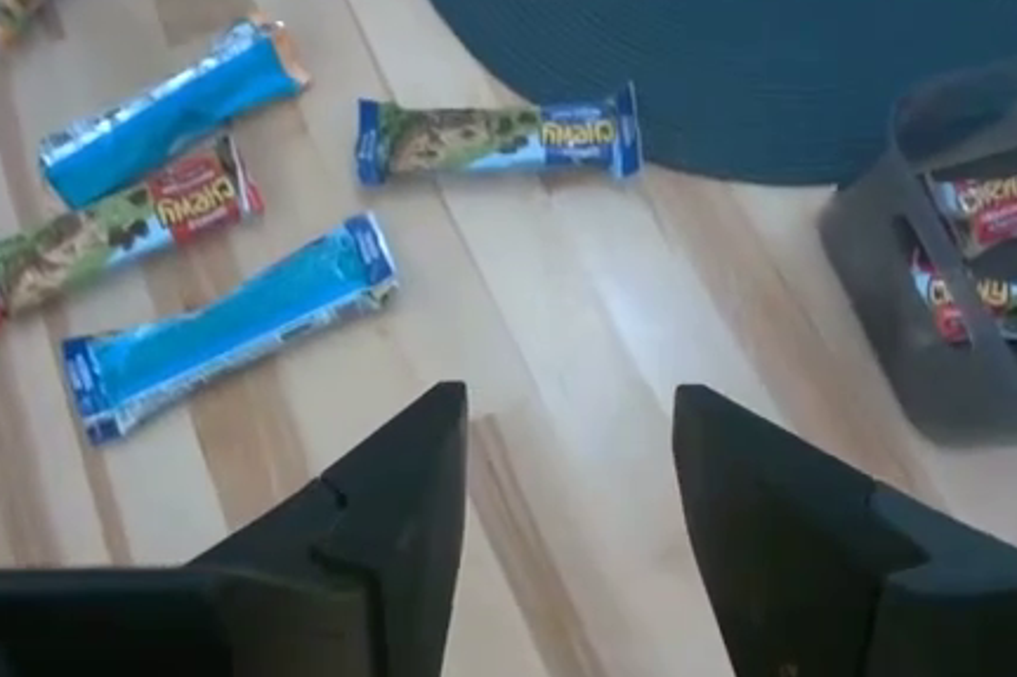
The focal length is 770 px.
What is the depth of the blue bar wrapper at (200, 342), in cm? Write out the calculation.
Physical size ≈ 13.6 cm
Endpoints: (75, 397), (391, 261)
Size in pixels = √((391 - 75)² + (397 - 261)²) = 344 px
Depth = focal length · physical size / size in pixels = 770 · 13.6 / 344 = 30.4 cm
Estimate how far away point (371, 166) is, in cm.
34.2
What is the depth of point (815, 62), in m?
0.387
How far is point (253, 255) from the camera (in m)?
0.339
